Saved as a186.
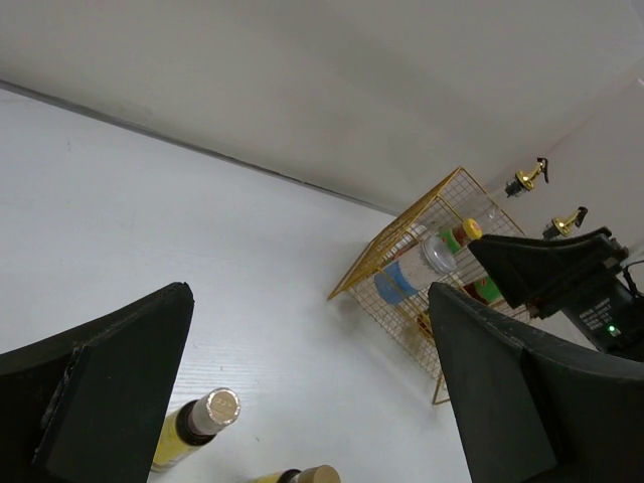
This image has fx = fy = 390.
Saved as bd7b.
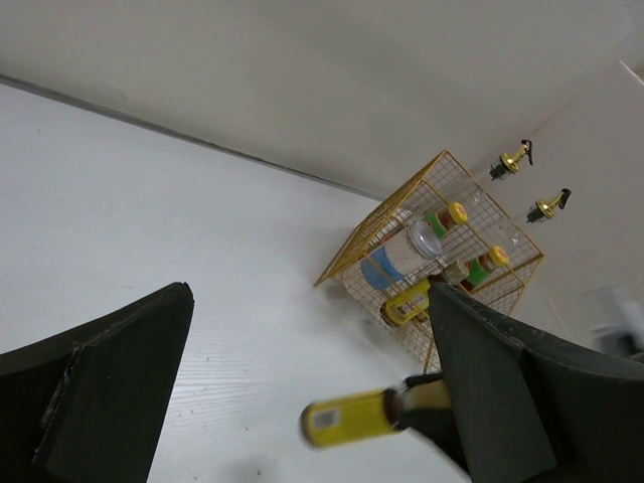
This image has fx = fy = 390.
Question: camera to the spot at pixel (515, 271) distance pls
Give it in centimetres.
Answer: 70 centimeters, roughly.

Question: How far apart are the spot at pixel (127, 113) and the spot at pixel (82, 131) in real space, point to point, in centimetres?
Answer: roughly 9 centimeters

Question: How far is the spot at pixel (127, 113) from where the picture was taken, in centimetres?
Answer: It's roughly 59 centimeters from the lens.

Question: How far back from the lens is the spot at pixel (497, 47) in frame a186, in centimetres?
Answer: It's about 65 centimeters away.

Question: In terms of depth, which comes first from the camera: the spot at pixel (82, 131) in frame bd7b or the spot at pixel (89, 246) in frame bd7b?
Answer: It looks like the spot at pixel (89, 246) in frame bd7b is nearer.

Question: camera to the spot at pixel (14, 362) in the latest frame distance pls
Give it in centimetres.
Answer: It's about 7 centimeters away.

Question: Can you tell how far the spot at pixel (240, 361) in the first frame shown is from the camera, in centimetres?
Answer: Depth: 49 centimeters.

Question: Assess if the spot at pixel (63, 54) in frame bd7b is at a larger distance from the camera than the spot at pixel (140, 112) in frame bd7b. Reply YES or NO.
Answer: NO

